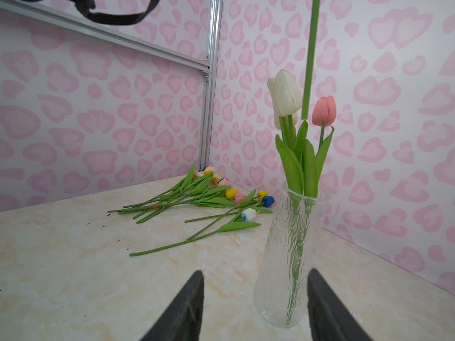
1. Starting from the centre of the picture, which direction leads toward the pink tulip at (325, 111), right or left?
right
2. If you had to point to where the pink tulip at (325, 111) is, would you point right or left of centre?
right
